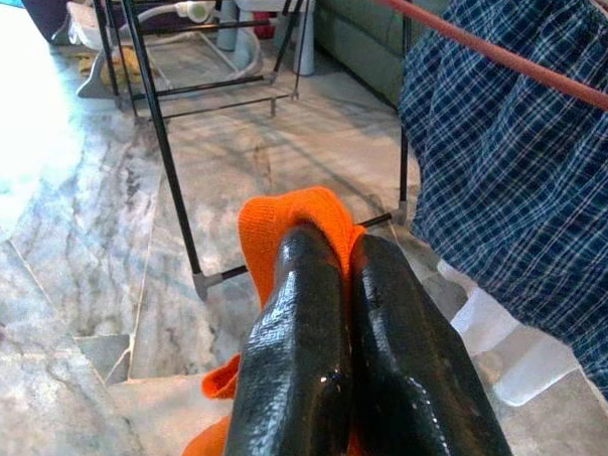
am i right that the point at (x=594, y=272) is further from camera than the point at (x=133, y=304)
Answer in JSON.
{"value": false}

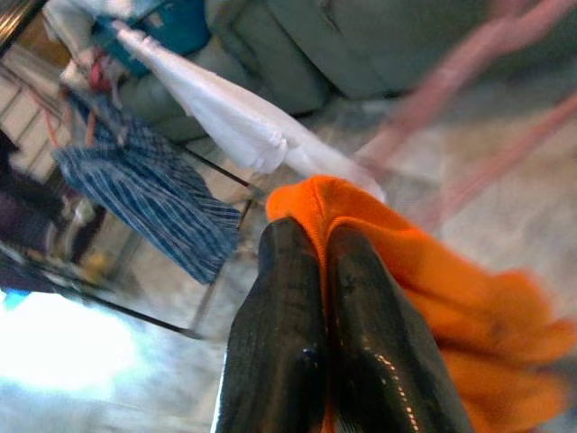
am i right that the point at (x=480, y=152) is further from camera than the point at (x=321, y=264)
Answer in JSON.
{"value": true}

